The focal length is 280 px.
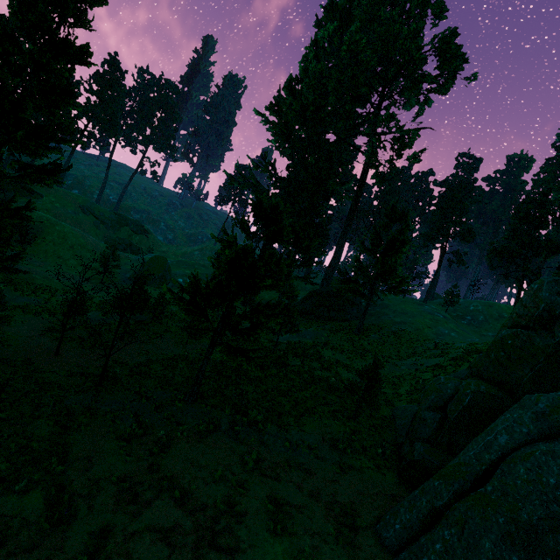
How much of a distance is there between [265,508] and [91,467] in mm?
6548

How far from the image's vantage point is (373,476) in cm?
1212

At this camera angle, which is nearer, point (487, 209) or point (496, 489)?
point (496, 489)

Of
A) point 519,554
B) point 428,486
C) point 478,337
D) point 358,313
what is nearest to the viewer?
point 519,554

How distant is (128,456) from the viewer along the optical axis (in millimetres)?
10984

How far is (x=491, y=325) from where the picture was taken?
51.3m

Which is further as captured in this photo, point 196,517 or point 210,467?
point 210,467

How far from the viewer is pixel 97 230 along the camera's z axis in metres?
57.6

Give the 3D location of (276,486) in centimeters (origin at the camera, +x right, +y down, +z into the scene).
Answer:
(-11, 760, 1032)

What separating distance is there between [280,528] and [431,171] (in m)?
87.2

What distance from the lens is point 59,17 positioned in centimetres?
1761

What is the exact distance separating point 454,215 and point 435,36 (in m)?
28.4

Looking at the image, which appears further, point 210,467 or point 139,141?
point 139,141

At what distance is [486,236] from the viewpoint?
239 feet

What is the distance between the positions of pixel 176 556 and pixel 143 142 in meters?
77.0

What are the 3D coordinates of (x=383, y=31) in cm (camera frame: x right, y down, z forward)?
(1272, -3043, 3434)

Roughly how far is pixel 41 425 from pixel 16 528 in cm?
474

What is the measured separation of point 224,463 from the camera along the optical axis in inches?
429

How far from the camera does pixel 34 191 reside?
165ft

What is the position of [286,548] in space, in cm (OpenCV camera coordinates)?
(19, 778, 812)

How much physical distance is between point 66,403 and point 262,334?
21.8m

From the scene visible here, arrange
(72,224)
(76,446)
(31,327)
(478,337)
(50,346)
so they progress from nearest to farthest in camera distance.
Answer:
(76,446) → (50,346) → (31,327) → (478,337) → (72,224)

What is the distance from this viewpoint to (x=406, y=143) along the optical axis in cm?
3706
